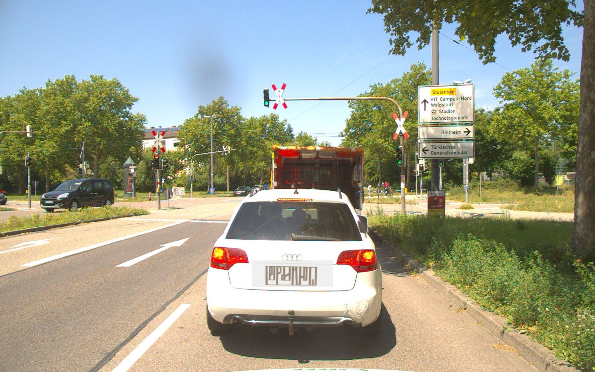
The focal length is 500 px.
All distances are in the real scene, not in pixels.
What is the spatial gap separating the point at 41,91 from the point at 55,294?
231 feet

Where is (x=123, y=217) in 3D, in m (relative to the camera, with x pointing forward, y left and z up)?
(22.29, 7.96, -1.47)

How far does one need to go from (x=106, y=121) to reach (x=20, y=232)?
180ft

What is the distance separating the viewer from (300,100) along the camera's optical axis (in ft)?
83.5

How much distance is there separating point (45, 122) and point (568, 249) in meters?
72.1

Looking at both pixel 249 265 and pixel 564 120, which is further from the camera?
pixel 564 120

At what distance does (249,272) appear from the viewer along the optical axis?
4.34 meters

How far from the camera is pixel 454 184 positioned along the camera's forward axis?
63.3m

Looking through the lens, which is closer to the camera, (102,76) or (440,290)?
(440,290)

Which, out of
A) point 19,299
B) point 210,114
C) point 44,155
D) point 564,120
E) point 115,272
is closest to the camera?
point 19,299

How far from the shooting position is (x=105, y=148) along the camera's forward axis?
66.5 meters

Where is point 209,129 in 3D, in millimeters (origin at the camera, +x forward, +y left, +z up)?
(74858, 13868, 7644)

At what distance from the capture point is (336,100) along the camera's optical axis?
24.7m

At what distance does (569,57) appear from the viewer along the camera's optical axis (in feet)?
33.2

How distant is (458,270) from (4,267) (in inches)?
312

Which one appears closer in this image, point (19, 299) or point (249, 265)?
point (249, 265)

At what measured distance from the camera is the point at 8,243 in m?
12.8

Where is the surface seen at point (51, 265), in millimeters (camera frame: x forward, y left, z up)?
(9268, 4653, -1452)

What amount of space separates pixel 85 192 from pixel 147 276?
21.9m

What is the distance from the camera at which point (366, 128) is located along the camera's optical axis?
70683mm

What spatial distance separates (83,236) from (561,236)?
1243 cm

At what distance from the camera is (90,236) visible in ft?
47.8

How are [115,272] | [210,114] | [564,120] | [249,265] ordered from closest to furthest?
[249,265] → [115,272] → [564,120] → [210,114]
